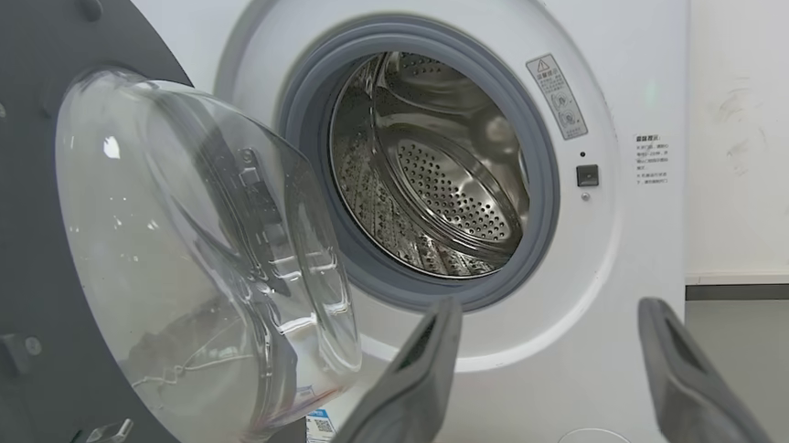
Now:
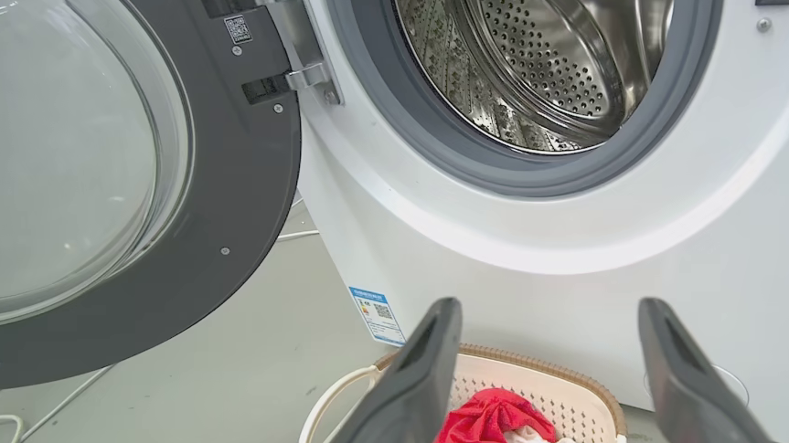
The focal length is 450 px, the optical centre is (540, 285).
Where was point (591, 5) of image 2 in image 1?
[486, 162]
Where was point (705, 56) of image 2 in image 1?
[554, 215]
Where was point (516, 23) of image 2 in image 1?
[429, 174]
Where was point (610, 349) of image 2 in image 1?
[525, 429]
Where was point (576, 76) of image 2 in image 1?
[481, 211]
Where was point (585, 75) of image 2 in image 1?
[488, 210]
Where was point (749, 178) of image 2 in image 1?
[596, 289]
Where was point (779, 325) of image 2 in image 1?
[643, 390]
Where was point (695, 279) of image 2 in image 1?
[577, 363]
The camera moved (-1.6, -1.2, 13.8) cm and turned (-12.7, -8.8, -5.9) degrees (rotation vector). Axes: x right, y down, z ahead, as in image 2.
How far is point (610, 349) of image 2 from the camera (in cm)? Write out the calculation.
Same point in image 1: (525, 429)
Lens distortion: small
With the camera's turn undone = (525, 429) rotated by (12.7, 8.8, 5.9) degrees = (584, 326)
Shift in x = 584 - 610 = -26 px
Pixels from centre = 584 - 540 = 44 px
Depth = (focal length × move right - pixels from centre × move ahead) / shift = (450 × (-1.6) - 44 × 13.8) / (-26) = (-720 - 607.2) / (-26) = -1327.2 / (-26) = 51.0 cm
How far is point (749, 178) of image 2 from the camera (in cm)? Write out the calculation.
Same point in image 1: (596, 289)
Lens distortion: small
With the camera's turn undone = (596, 289) rotated by (12.7, 8.8, 5.9) degrees = (675, 196)
Shift in x = 675 - 749 = -74 px
Pixels from centre = 675 - 540 = 135 px
Depth = (focal length × move right - pixels from centre × move ahead) / shift = (450 × (-1.6) - 135 × 13.8) / (-74) = (-720 - 1863) / (-74) = -2583 / (-74) = 34.9 cm
